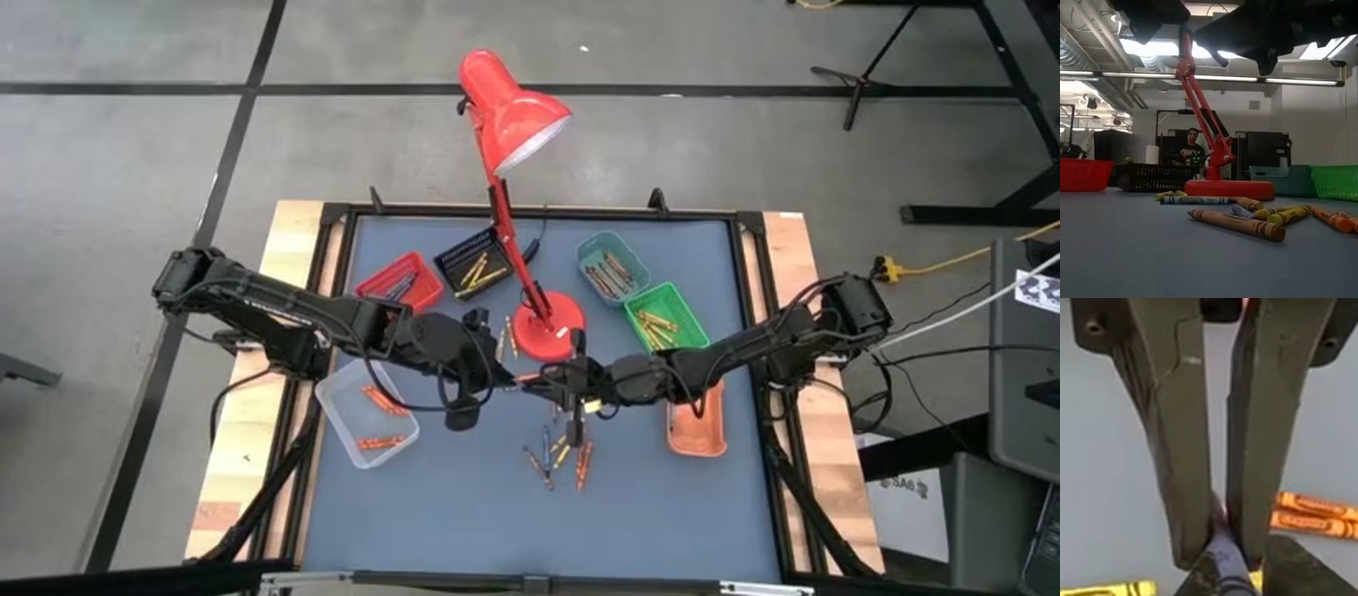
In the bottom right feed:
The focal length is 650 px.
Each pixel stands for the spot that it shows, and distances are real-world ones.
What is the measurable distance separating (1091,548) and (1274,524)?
0.319 ft

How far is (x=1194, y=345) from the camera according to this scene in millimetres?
140

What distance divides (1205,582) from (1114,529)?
0.842 ft

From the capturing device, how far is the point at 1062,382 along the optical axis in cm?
39.0

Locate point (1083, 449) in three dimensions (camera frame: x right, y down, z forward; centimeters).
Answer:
(-7.2, 0.1, 36.4)

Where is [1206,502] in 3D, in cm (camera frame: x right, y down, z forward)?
(-0.1, 1.2, 13.3)

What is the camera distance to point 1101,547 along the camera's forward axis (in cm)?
33.1

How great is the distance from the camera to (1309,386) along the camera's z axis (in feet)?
1.353

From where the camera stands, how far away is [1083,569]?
323 mm

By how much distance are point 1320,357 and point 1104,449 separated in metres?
0.210

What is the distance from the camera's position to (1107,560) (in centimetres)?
32.7

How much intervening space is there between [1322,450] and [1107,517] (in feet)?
0.436

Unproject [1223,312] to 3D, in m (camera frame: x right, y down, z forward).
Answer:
(0.003, -0.038, 0.184)

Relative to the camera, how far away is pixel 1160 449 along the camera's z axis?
13.9 centimetres

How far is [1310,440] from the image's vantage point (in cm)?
38.9

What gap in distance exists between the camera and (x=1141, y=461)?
0.365m
